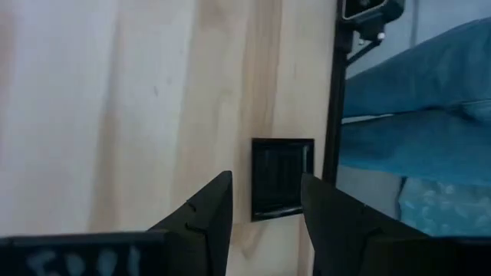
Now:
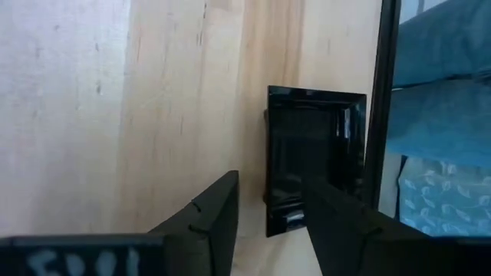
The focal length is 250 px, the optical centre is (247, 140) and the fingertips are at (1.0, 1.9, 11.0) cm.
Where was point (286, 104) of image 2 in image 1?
[264, 146]
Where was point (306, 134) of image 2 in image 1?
[277, 163]
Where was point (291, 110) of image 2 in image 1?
[267, 149]
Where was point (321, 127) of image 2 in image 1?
[287, 158]
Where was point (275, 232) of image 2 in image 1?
[258, 219]
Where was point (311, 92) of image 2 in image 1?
[279, 139]
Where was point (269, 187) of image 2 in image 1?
[254, 193]
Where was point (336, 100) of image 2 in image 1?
[296, 142]
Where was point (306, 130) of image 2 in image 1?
[277, 160]
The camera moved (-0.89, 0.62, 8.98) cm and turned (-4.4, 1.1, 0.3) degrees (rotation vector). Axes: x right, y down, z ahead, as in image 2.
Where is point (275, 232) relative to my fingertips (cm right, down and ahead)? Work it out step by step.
In image 1: (258, 219)
Lens distortion: small
Without the rotation = (258, 219) rotated by (4.4, -1.1, -0.3) degrees = (253, 198)
Parallax in y = 198 - 232 = -34 px
Pixels from centre = 198 - 140 = 58 px
Depth = (focal length * move down - pixels from centre * move ahead) / parallax = (250 * 0.62 - 58 * 8.98) / (-34) = (155 - 520.84) / (-34) = -365.84 / (-34) = 10.8 cm
Right of the camera = (x - centre x) * depth / focal length = (275 - 247) * 10.8 / 250 = 1.2 cm
Down from the camera = (y - centre y) * depth / focal length = (232 - 140) * 10.8 / 250 = 4.0 cm
From the fingertips = (right, down, depth) - fingertips = (1.2, 4.0, 10.8) - (1.0, 1.9, 11.0) = (0.2, 2.1, -0.2) cm
Between the fingers? no
